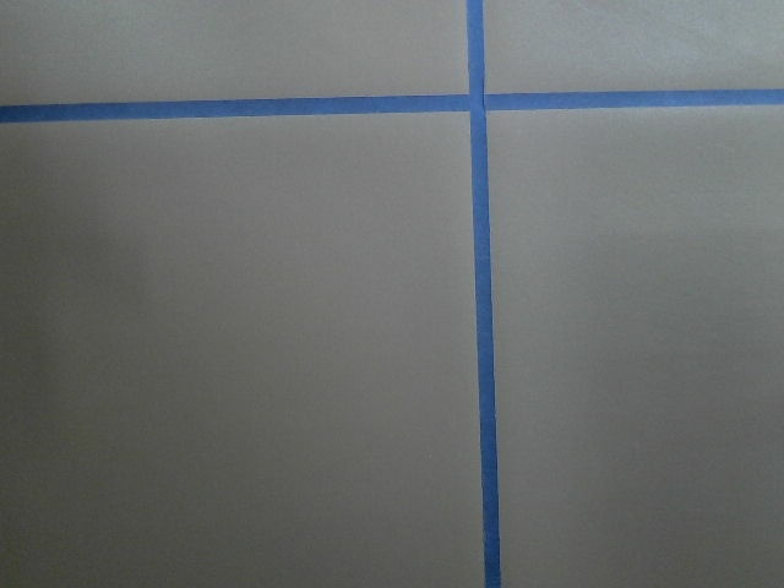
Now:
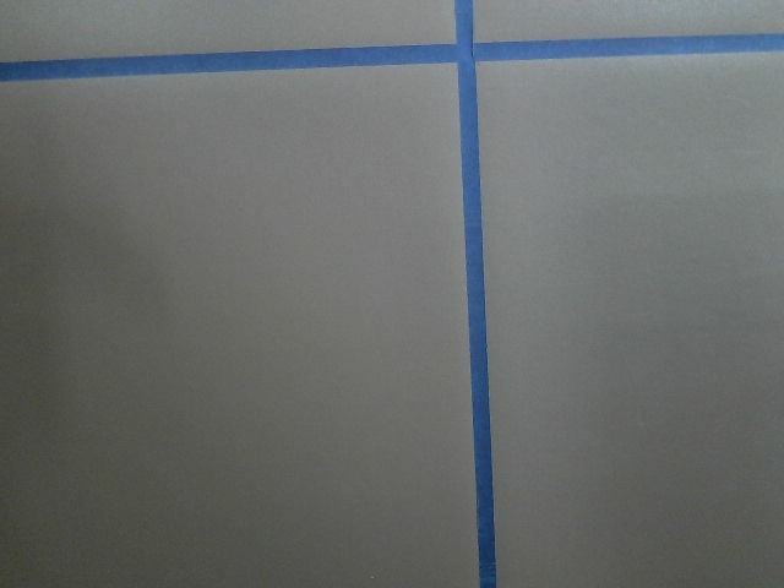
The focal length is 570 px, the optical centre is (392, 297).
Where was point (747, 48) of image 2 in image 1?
[733, 102]
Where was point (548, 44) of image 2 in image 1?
[552, 96]
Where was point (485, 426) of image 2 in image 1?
[492, 445]
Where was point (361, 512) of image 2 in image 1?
[375, 524]
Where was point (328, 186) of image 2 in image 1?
[351, 220]
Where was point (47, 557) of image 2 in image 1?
[77, 563]
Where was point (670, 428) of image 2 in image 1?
[664, 449]
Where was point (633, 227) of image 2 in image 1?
[630, 262]
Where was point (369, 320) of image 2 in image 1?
[385, 343]
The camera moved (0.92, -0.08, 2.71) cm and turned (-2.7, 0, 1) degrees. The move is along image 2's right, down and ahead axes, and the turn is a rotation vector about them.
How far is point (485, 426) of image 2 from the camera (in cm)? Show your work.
Match in image 1: (492, 445)
Lens distortion: small
Corrected for the turn = (492, 445) rotated by (2.7, 0, -1) degrees = (493, 415)
Disparity in y = 415 - 426 = -11 px
Pixels from centre = 415 - 297 = 118 px
Depth = (focal length · move down - pixels from centre · move ahead) / disparity = (570 · (-0.08) - 118 · 2.71) / (-11) = (-45.6 - 319.78) / (-11) = -365.38 / (-11) = 33.2 cm
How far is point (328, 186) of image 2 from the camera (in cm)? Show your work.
Match in image 1: (351, 220)
Lens distortion: small
Corrected for the turn = (351, 220) rotated by (2.7, 0, -1) degrees = (349, 193)
Disparity in x = 349 - 328 = 21 px
Pixels from centre = 349 - 392 = -43 px
Depth = (focal length · move right - pixels from centre · move ahead) / disparity = (570 · 0.92 - (-43) · 2.71) / 21 = (524.4 - (-116.53)) / 21 = 640.93 / 21 = 30.5 cm
